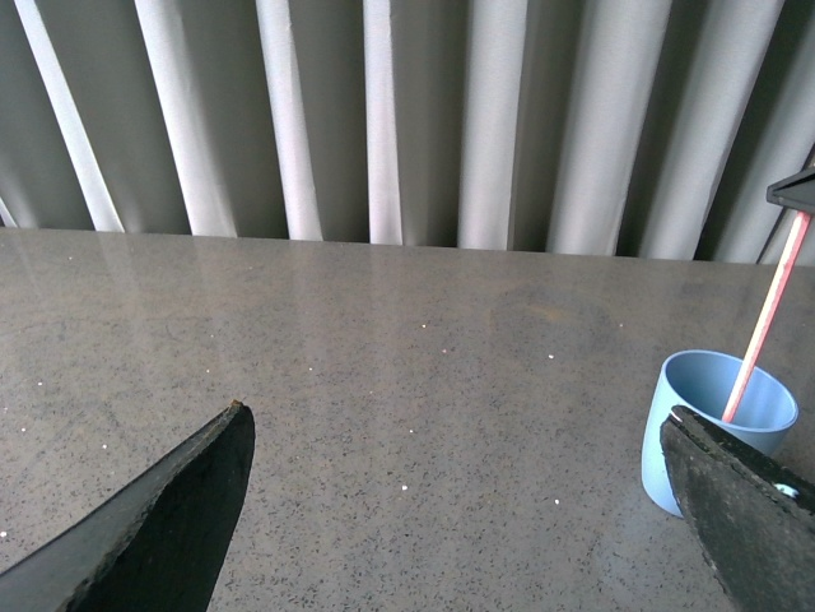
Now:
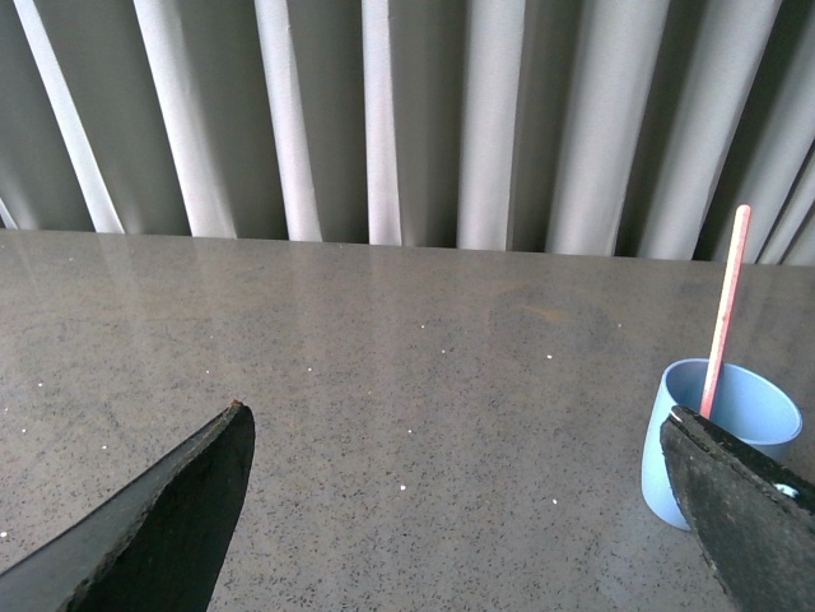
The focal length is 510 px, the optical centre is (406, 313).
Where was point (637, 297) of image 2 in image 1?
[638, 297]
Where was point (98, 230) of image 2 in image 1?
[98, 228]
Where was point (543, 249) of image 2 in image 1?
[544, 249]
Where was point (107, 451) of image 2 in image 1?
[107, 451]
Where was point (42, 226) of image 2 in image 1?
[42, 224]
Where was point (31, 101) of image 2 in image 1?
[31, 99]
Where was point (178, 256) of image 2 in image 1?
[179, 255]
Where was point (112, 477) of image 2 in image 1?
[112, 477]
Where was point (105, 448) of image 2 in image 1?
[105, 447]
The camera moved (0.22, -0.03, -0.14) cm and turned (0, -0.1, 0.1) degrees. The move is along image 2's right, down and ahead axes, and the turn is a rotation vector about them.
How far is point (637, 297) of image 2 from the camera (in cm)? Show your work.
Match in image 1: (638, 297)
Lens distortion: small
With the camera's turn undone = (638, 297) rotated by (0, 0.1, -0.1) degrees = (639, 297)
Shift in x = 639 - 637 = 2 px, too small to triangulate
Depth by eye ≈ 62.7 cm
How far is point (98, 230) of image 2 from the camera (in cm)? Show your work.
Match in image 1: (98, 228)
Lens distortion: small
With the camera's turn undone = (98, 228) rotated by (0, 0.1, -0.1) degrees = (99, 229)
Shift in x = 99 - 98 = 1 px, too small to triangulate
Depth by eye ≈ 78.9 cm
